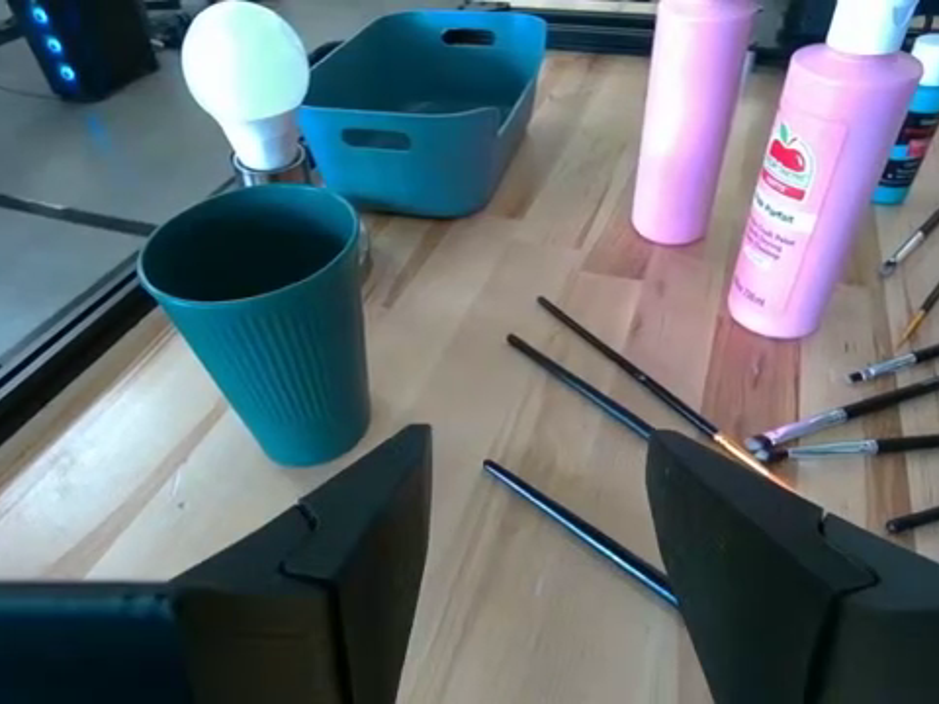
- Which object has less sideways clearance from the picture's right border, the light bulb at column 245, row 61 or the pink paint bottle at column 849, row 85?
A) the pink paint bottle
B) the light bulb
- A
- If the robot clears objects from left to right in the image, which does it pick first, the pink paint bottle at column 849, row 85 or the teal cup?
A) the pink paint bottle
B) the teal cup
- B
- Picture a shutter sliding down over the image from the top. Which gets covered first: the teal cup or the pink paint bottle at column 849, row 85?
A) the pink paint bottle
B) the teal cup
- A
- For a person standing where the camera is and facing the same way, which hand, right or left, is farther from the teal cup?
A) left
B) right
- B
